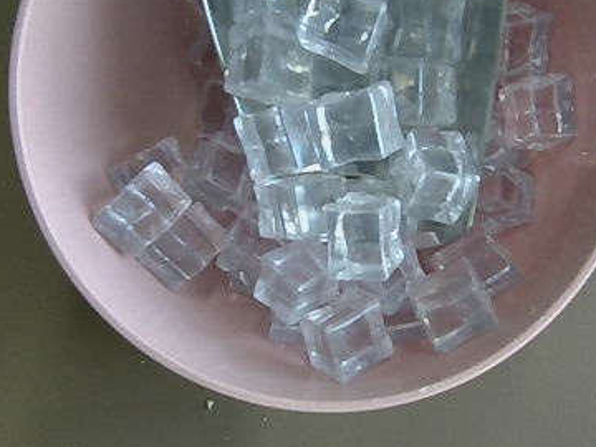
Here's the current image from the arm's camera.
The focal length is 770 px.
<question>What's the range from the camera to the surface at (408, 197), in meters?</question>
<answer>about 0.247 m</answer>
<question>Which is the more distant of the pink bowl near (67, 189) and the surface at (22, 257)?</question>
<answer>the surface at (22, 257)</answer>
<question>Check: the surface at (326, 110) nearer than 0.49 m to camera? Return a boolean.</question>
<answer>true</answer>
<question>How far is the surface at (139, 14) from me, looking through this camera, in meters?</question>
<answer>about 0.297 m</answer>
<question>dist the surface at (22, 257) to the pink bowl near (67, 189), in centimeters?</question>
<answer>about 10.0 cm</answer>
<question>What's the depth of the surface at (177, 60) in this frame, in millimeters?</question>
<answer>about 322 mm</answer>
